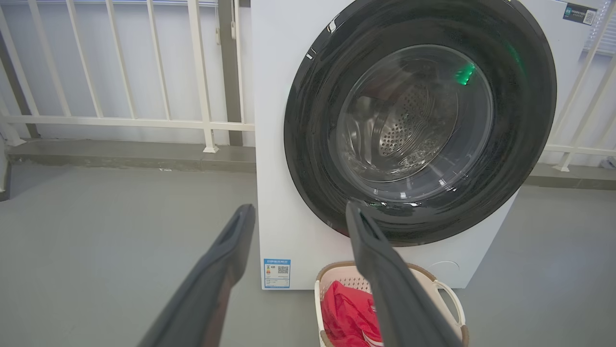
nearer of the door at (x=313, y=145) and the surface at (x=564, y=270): The door at (x=313, y=145).
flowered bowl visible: No.
